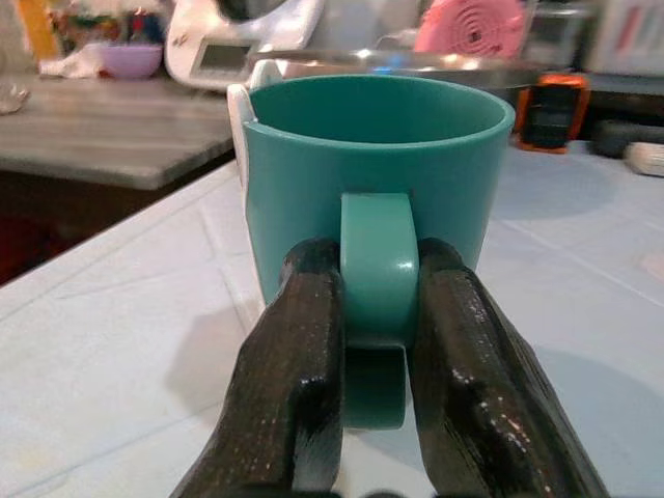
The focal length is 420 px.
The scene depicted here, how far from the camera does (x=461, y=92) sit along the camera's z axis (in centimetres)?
15.1

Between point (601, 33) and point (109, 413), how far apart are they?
609mm

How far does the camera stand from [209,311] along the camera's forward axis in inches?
8.70

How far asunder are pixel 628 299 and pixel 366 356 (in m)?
0.23

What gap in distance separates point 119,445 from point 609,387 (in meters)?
0.20

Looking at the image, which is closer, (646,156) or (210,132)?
(646,156)

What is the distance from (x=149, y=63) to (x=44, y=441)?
955 mm

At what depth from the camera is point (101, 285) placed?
0.785 feet

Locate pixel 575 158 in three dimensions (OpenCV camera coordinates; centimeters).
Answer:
(27.4, -9.7, 47.8)

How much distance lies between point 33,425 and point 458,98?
19.9 cm

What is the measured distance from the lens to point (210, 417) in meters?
0.16

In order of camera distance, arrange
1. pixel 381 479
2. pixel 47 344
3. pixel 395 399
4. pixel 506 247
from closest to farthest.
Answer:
1. pixel 395 399
2. pixel 381 479
3. pixel 47 344
4. pixel 506 247

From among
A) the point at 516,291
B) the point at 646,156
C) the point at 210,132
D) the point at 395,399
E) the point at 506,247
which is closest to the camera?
the point at 395,399

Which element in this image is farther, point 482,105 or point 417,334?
point 482,105

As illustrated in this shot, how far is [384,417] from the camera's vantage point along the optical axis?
88mm

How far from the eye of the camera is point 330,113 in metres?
0.17

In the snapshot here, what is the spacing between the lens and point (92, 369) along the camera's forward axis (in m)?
0.18

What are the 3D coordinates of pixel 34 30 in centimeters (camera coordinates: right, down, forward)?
(-67.1, -47.7, 94.4)

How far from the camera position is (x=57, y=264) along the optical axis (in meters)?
0.26

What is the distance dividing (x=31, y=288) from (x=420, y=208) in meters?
0.24

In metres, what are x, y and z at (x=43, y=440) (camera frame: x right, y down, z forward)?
(-0.106, 0.072, 0.153)

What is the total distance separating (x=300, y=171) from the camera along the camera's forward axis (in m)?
0.10

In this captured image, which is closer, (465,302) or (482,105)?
(465,302)
